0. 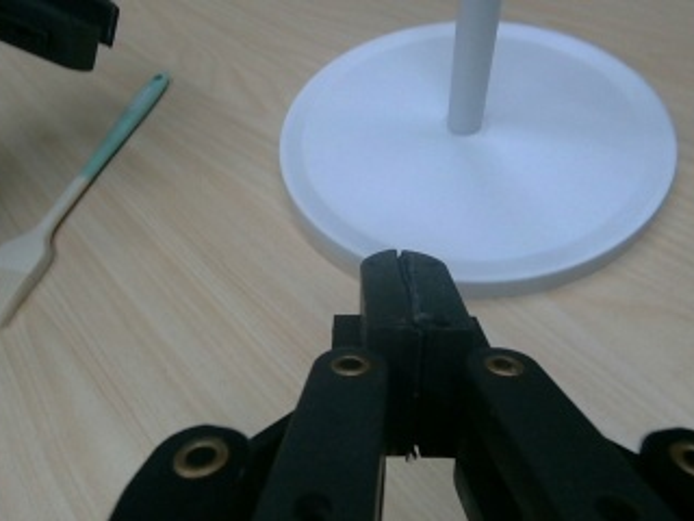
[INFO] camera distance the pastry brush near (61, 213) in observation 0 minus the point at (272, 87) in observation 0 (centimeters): -5.0
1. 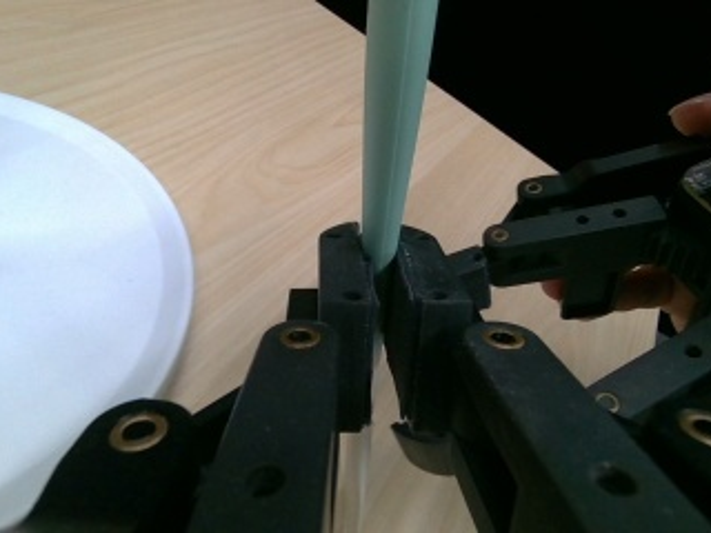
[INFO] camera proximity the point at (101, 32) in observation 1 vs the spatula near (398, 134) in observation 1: spatula near (398, 134) in observation 1
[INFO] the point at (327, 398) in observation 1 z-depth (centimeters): 6.3
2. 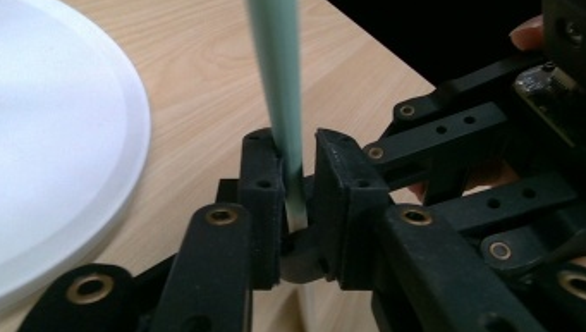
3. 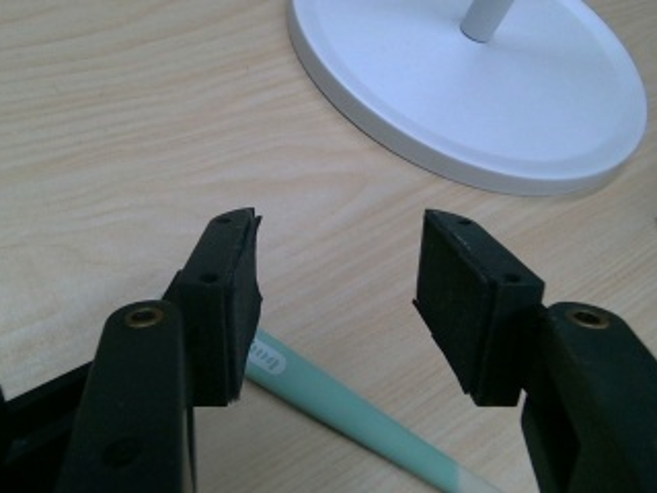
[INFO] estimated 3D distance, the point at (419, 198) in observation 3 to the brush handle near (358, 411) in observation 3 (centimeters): 9.7
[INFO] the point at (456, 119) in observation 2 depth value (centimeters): 13.5
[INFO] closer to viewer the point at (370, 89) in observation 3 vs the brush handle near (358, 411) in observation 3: brush handle near (358, 411) in observation 3
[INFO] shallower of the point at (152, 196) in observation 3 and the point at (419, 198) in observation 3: point at (152, 196) in observation 3
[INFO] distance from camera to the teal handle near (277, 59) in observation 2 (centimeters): 7.8
